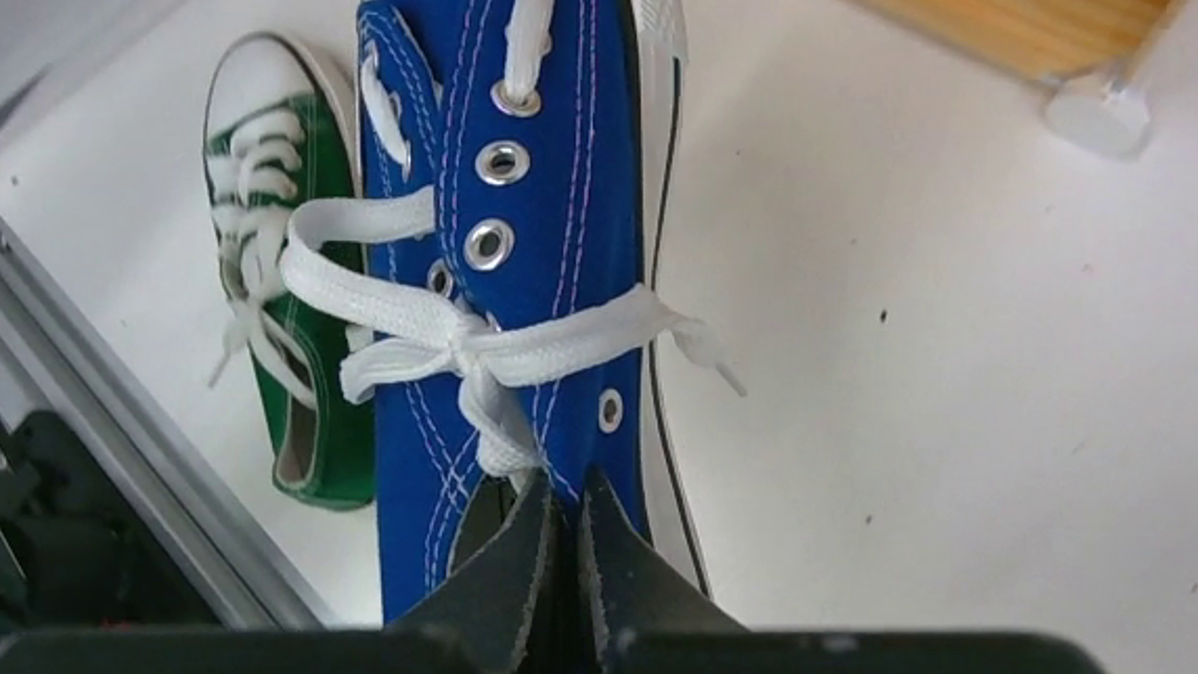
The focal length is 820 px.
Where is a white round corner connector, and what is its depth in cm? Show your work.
Pixel: (1096, 111)
Opposite edges: (1056, 94), (1148, 135)
Size in the image = sqrt((1148 - 1056)^2 + (135 - 94)^2) = 101 px
Real size: about 3.9 cm
Depth = focal length * real size / size in the image = 820 * 3.9 / 101 = 31.7 cm
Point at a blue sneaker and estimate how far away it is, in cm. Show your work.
Pixel: (524, 19)
Opposite edges: (284, 263), (661, 209)
Size in the image = sqrt((661 - 284)^2 + (263 - 209)^2) = 381 px
Real size: about 7.3 cm
Depth = focal length * real size / size in the image = 820 * 7.3 / 381 = 15.7 cm
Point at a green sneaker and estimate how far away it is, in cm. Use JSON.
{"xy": [281, 107], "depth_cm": 39.8}
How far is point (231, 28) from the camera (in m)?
0.482
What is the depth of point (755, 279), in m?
0.373
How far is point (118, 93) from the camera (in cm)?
49.9
